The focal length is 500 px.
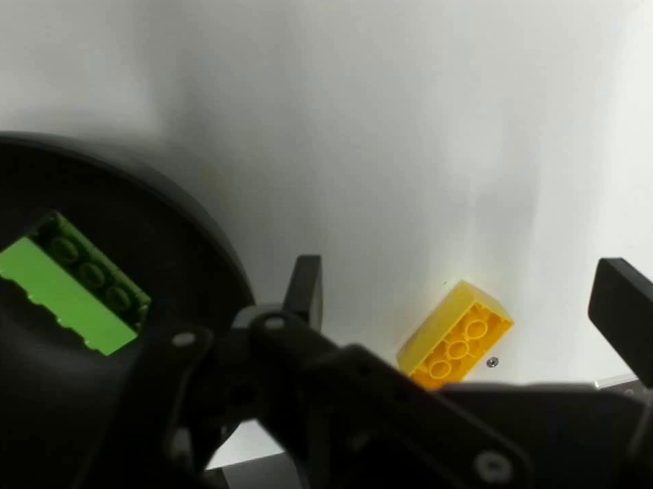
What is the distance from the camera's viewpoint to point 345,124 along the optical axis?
0.243m

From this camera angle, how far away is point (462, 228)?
0.887 feet

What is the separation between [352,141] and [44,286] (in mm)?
150

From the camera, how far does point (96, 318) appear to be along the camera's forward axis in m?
0.226

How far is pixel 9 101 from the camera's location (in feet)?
0.747

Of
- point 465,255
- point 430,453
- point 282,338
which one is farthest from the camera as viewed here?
point 465,255

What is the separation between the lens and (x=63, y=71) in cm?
22.5

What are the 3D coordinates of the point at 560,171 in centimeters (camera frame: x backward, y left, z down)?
(-26.2, -12.6, -4.0)

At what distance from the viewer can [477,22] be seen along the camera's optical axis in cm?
23.1

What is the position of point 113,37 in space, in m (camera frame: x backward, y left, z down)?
(-0.222, 0.091, -0.089)

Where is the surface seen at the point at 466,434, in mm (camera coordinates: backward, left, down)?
(-72, -20, 28)

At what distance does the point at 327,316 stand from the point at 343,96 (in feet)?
0.401

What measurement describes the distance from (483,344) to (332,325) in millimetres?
89

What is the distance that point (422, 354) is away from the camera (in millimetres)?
282

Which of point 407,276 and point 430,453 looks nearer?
point 430,453

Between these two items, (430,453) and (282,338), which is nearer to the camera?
(430,453)

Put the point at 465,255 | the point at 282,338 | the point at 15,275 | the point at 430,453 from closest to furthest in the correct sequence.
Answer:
the point at 430,453 < the point at 282,338 < the point at 15,275 < the point at 465,255

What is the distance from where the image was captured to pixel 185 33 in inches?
8.78

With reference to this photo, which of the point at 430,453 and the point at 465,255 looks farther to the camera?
the point at 465,255

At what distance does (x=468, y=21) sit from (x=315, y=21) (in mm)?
72

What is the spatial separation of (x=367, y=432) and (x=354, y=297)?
20.1 cm

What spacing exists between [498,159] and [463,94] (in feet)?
0.130

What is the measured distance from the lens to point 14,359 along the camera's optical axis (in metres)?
0.259
